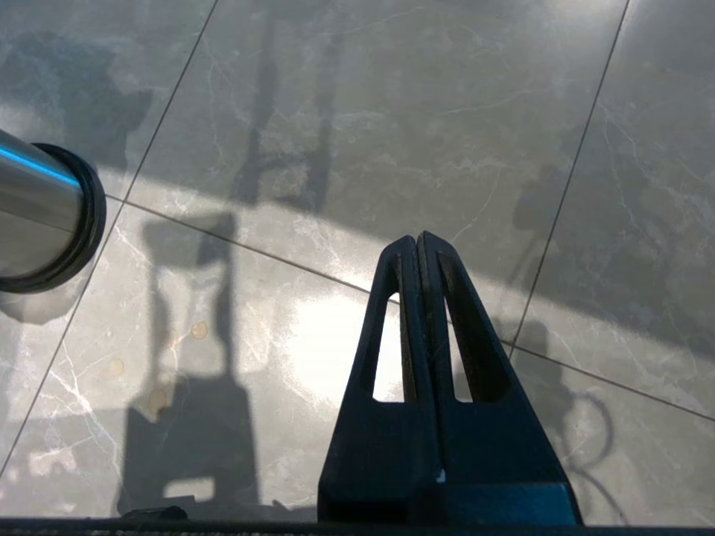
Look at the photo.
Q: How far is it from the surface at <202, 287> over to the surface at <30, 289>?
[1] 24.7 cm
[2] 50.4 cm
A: [1]
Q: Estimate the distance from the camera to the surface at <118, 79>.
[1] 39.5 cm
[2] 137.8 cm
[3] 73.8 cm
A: [3]
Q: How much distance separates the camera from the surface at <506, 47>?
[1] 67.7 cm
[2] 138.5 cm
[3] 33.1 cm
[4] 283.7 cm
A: [1]
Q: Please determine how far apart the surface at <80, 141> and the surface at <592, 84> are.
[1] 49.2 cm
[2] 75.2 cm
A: [2]
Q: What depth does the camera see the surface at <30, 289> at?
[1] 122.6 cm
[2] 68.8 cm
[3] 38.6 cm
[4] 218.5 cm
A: [2]
